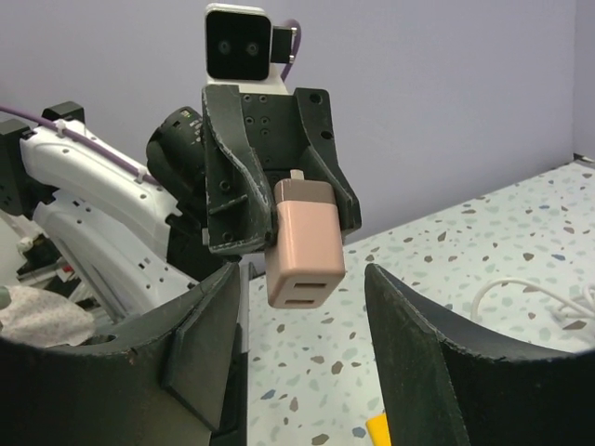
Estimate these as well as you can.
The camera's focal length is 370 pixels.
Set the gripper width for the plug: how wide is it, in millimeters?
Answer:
25 millimeters.
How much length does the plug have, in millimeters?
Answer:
54 millimeters.
